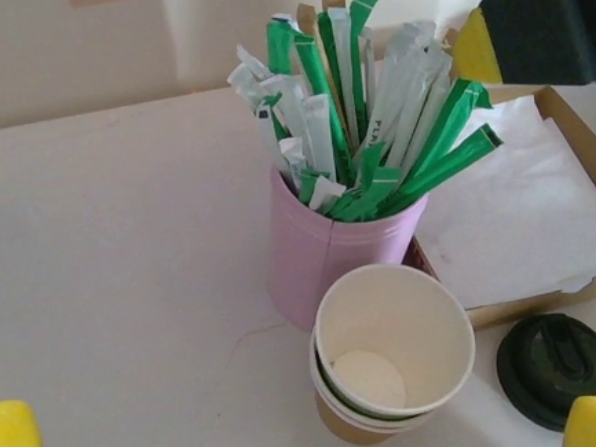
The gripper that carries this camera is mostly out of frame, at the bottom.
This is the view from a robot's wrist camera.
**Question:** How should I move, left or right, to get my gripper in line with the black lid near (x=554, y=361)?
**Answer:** I'd say right.

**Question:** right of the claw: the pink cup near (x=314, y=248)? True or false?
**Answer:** true

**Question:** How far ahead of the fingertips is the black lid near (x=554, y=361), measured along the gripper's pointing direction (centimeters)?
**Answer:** 24.9 centimeters along the approach axis.

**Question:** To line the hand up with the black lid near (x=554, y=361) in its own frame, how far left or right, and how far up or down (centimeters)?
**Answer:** It's 19.1 centimeters right and 19.1 centimeters down in the gripper's frame.

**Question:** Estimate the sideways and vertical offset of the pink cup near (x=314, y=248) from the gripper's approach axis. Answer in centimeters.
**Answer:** In the gripper frame, pointing the fingers straight at the pink cup near (x=314, y=248) calls for a shift of 1.0 centimeters right and 8.7 centimeters down.

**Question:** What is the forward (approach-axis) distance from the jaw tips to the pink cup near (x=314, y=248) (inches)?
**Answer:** I'd say 9.0 inches.

